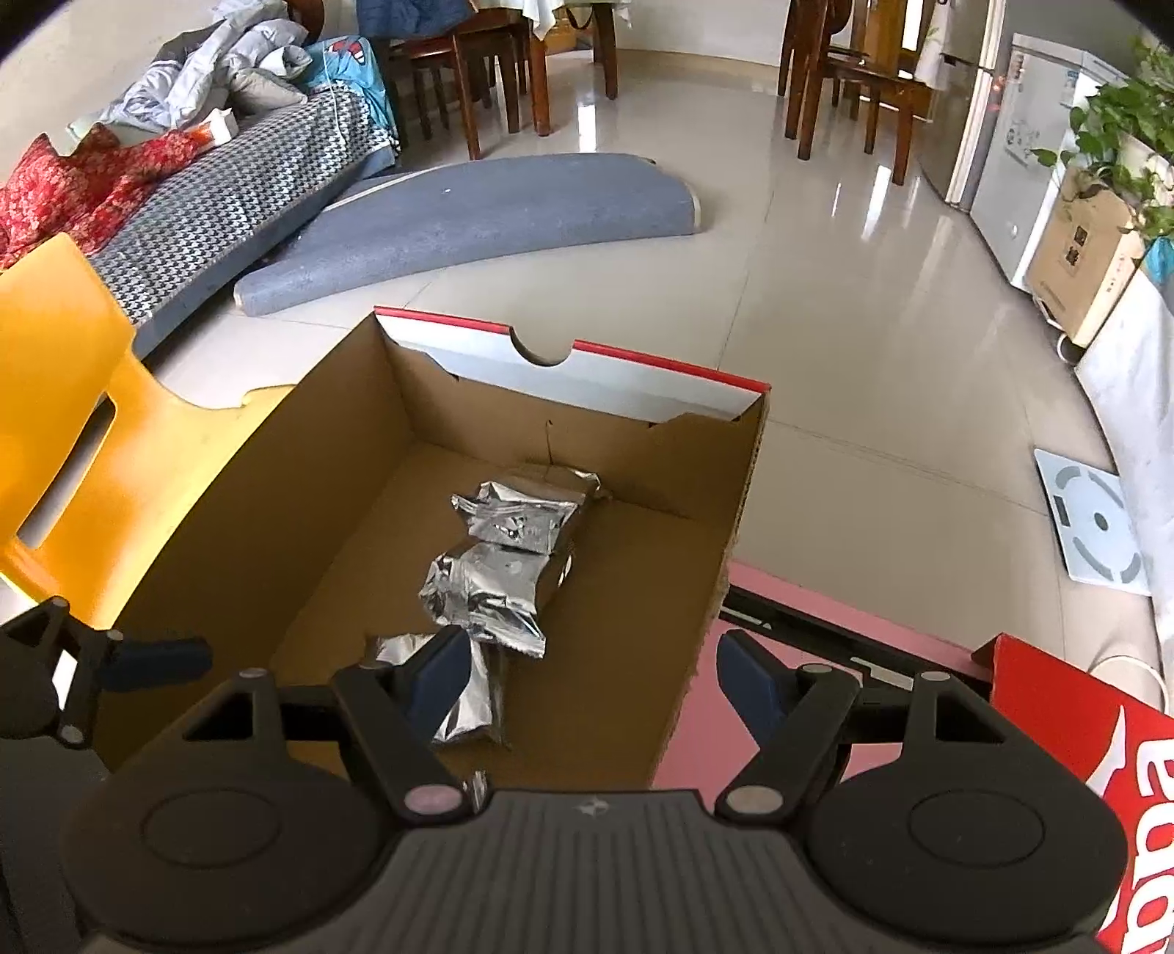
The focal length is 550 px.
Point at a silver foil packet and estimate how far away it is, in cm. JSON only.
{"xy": [491, 591], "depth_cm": 24.9}
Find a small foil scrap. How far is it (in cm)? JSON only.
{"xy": [478, 707], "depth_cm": 24.0}
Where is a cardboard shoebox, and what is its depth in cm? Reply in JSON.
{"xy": [303, 555], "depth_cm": 29.9}
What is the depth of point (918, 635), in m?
0.284
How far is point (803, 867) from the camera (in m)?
0.044
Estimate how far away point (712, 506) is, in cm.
31.5
